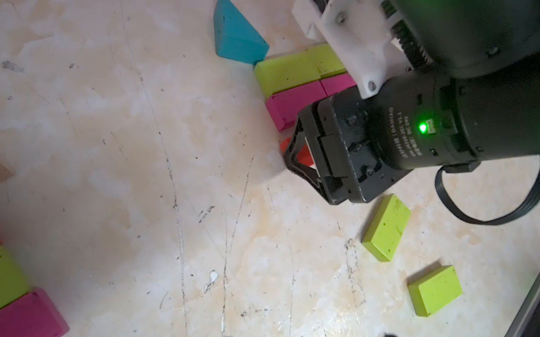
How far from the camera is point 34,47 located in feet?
0.752

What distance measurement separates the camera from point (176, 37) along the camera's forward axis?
0.271 metres

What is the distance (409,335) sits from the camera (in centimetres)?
26.8

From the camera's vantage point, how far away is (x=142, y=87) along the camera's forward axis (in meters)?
0.247

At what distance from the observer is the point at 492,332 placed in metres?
0.307

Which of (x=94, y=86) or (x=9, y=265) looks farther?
(x=94, y=86)

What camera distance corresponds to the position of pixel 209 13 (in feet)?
0.951

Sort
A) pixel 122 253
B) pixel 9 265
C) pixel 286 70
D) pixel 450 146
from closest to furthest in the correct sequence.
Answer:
1. pixel 450 146
2. pixel 9 265
3. pixel 122 253
4. pixel 286 70

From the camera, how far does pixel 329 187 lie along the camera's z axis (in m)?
0.196

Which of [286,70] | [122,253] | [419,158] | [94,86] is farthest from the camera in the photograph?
[286,70]

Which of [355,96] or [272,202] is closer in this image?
[355,96]

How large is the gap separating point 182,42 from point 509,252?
452 millimetres

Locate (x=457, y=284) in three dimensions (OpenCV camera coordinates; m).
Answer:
(0.201, 0.116, 0.288)

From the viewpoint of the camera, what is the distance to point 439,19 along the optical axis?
3.63 inches

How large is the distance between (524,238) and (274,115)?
1.305 ft

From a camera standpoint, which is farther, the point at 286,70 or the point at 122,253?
the point at 286,70

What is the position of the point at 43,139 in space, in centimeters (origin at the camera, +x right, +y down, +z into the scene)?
(-14.5, -1.7, 21.4)

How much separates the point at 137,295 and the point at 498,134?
223 mm

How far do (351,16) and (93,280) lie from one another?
223 mm

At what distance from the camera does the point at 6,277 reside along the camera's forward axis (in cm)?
17.5

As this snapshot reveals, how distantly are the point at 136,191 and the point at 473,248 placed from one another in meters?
0.369

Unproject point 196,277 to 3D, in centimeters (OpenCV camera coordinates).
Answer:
(-5.2, 7.5, 22.0)

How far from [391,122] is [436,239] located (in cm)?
22.0
